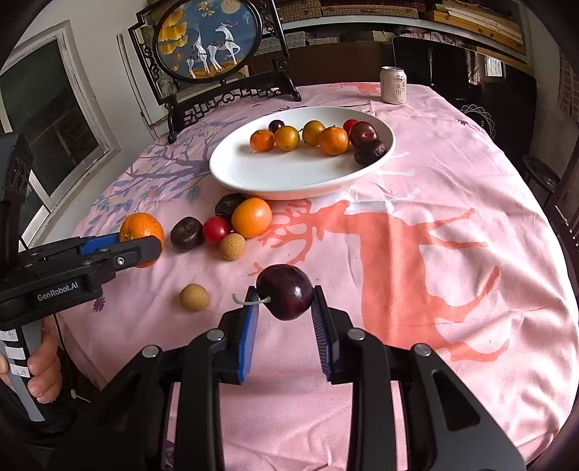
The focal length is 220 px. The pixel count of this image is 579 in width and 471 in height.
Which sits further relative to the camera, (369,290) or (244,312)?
(369,290)

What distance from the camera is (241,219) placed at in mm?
202

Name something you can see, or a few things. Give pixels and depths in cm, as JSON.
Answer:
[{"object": "white plate", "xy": [253, 174], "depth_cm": 28.5}, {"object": "dark cherry", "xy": [285, 292], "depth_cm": 10.4}, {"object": "tablecloth", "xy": [434, 181], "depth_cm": 21.5}]

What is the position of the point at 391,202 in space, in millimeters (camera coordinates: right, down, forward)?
(108, -35, 210)

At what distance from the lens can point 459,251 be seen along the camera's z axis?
153 millimetres

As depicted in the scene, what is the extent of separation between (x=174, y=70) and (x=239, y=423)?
0.726 meters

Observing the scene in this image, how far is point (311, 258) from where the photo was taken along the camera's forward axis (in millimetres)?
191

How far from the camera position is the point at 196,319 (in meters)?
0.171

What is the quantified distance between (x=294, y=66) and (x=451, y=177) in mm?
1184

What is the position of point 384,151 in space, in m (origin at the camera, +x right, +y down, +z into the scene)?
(0.111, -0.096, 0.223)

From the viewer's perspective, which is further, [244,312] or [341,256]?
[341,256]

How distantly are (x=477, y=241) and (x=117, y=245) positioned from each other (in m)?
0.291

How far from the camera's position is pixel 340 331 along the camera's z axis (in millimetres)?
81

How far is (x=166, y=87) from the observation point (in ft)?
3.980

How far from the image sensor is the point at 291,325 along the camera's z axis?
0.154m

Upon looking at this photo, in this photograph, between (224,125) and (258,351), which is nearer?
(258,351)

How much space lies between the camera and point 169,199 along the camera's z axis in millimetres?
312

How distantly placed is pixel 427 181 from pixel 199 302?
10.62 inches
